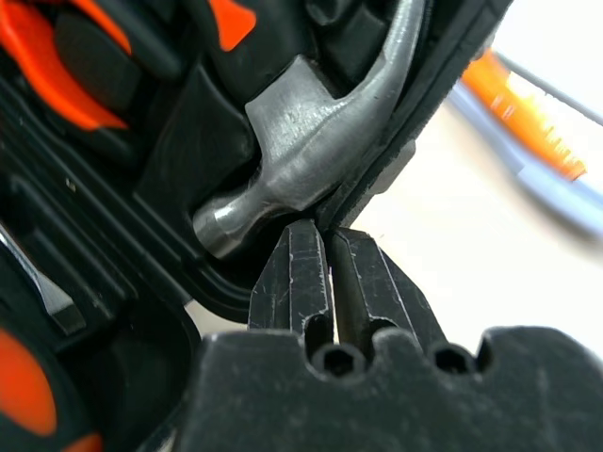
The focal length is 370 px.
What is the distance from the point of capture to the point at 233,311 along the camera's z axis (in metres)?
0.140

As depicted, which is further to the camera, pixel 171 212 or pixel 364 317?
pixel 171 212

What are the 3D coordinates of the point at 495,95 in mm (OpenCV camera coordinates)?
(175, -115, 339)

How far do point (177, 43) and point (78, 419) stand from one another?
0.390 feet

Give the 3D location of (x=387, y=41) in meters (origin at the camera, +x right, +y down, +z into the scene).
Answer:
(0.021, -0.043, 0.090)

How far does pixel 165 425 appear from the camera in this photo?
0.114m

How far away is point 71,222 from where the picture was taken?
13.5 cm

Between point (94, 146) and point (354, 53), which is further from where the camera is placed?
point (94, 146)

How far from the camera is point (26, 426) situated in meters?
0.093

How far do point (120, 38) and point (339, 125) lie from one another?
8.4 cm

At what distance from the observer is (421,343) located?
64 millimetres

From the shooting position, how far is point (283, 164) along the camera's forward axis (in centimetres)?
11.0

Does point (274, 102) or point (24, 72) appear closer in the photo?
point (274, 102)

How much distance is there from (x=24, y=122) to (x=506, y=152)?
1.138ft

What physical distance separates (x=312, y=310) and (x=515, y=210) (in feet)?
1.071

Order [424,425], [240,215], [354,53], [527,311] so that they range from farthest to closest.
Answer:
1. [527,311]
2. [240,215]
3. [354,53]
4. [424,425]

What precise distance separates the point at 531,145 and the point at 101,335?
342 millimetres

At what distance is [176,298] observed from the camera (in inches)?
5.23

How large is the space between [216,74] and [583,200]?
0.316 m

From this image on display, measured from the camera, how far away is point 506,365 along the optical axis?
5.5cm

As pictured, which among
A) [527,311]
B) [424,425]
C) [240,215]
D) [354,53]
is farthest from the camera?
[527,311]

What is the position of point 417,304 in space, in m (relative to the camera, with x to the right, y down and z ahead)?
(0.022, 0.015, 0.069)

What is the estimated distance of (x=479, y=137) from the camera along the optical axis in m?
0.365
